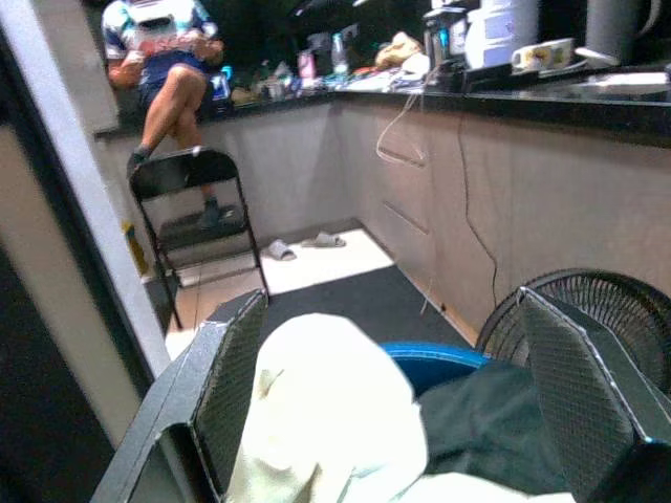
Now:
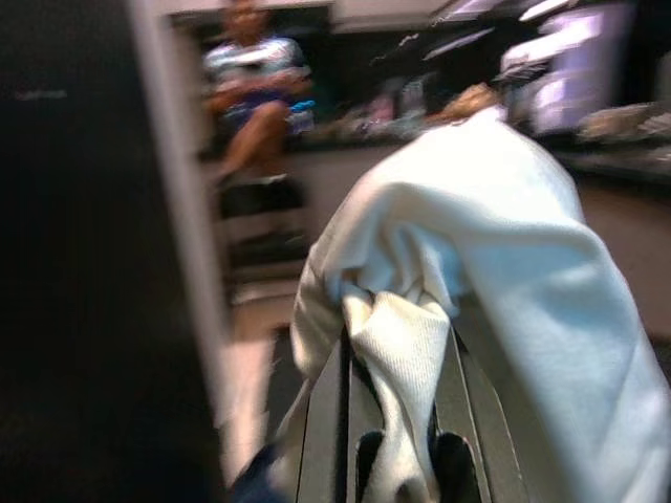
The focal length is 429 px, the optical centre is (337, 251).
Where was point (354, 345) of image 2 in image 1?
on the gripper
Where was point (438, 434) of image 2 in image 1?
on the gripper
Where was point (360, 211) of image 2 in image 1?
moved
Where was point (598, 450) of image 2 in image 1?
out of view
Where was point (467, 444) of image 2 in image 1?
on the gripper
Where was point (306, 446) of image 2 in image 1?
on the gripper
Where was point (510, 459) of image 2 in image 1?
on the gripper
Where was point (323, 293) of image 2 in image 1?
on the gripper
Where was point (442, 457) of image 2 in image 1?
on the gripper
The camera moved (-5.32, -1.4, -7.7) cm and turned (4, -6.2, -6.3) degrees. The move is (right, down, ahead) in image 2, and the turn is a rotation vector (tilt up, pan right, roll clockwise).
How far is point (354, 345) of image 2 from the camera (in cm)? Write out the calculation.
In image 1: it moves with the camera, so can't triangulate
Estimated depth ≈ 7.7 cm
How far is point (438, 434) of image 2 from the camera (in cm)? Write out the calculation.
In image 1: it moves with the camera, so can't triangulate
Estimated depth ≈ 6.8 cm
